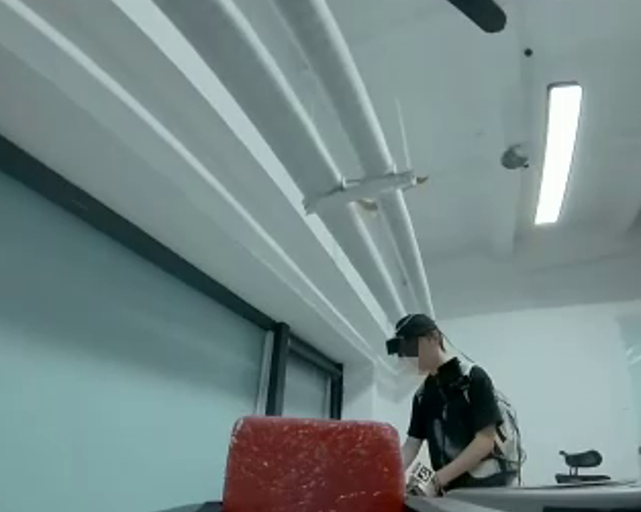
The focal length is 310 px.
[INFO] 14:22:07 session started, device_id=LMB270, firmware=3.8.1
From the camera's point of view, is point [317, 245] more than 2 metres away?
No.
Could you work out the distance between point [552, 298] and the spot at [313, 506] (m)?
Around 3.58 metres.
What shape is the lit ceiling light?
It is a long, narrow rectangle.
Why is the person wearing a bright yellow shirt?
The shirt is black, not yellow.
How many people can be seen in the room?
Just one person.
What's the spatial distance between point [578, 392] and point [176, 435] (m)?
Approximately 3.20 metres.
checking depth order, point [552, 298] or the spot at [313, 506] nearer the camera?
The spot at [313, 506] is in front.
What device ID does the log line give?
The log line gives the device ID as LMB270.
